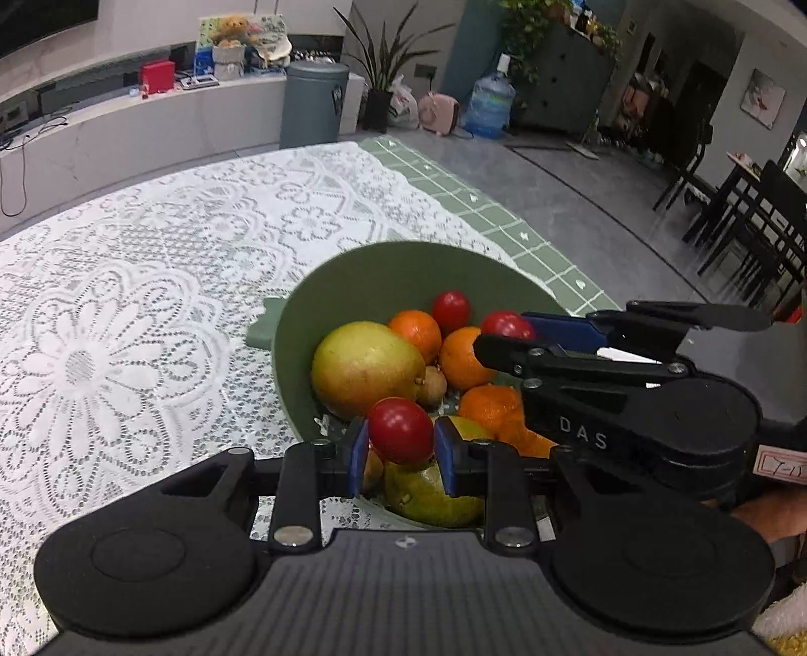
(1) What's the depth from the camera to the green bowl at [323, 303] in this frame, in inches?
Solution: 8.9 in from the camera.
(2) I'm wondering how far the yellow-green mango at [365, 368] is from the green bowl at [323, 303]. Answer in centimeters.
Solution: About 5.0 cm, straight-line.
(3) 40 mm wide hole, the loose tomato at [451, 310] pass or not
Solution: yes
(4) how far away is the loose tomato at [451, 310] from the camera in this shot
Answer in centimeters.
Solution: Around 27.0 cm.
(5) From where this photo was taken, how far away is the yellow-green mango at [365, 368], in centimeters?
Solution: It's roughly 21.0 cm from the lens.
